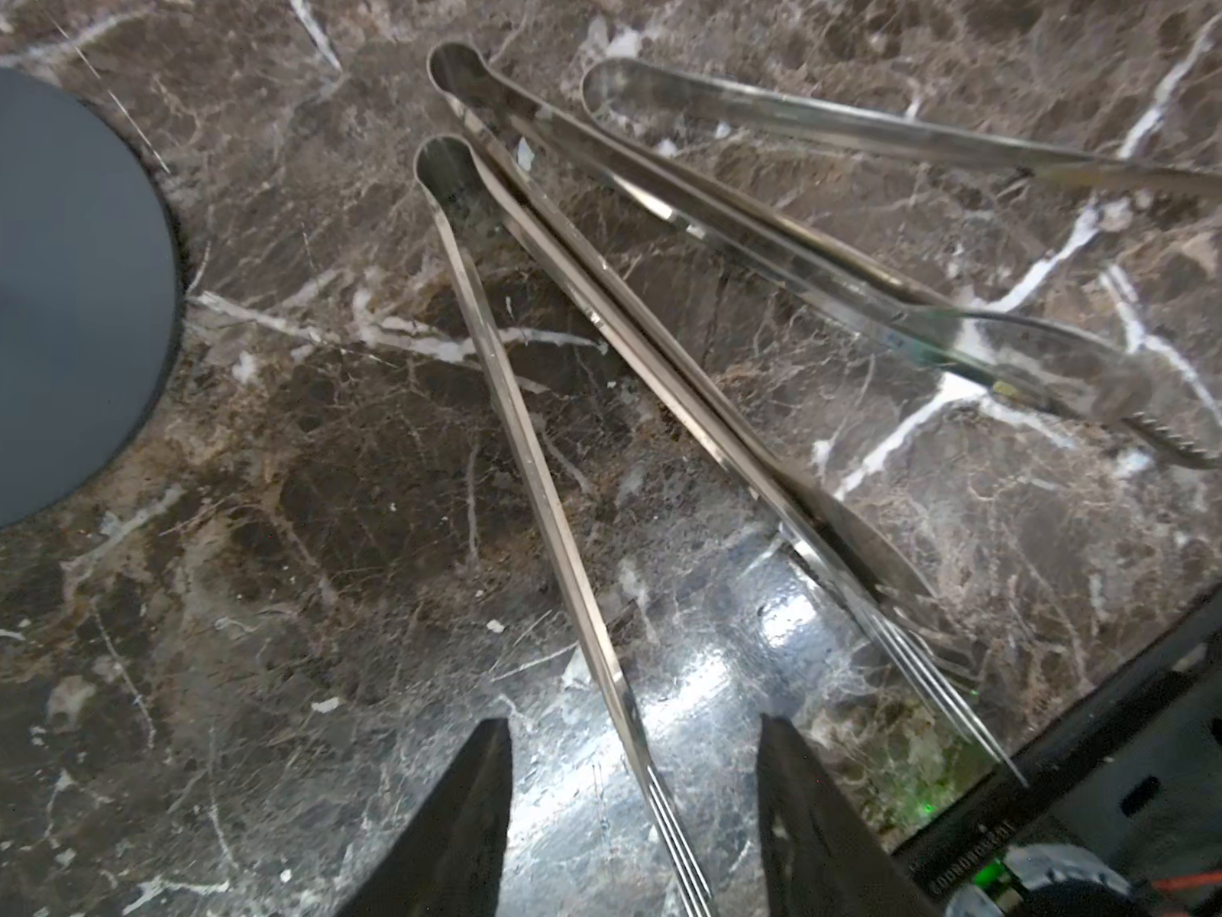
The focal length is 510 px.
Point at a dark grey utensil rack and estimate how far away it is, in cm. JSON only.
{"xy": [24, 318], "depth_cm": 15.9}
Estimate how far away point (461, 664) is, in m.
0.166
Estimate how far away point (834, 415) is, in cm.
17.7
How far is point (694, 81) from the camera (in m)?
0.181
